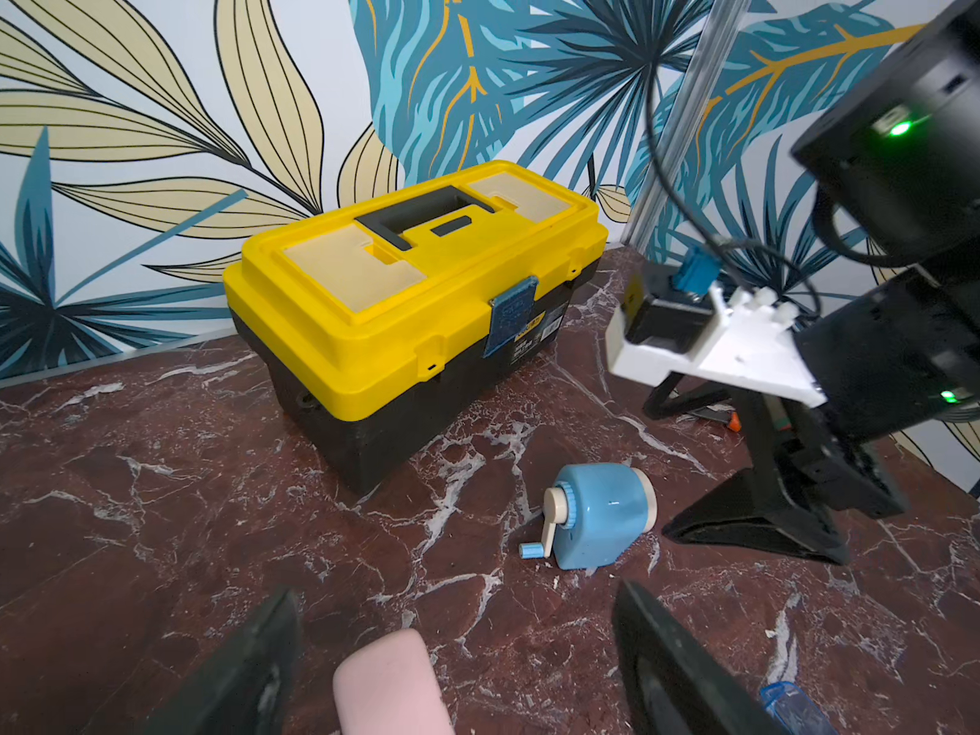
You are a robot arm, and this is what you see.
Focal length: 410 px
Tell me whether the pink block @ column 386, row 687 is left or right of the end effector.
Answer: left
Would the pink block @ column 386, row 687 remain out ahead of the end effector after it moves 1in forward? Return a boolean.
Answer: True
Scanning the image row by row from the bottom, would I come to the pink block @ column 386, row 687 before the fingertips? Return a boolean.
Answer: True
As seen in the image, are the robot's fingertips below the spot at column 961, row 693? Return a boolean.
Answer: False
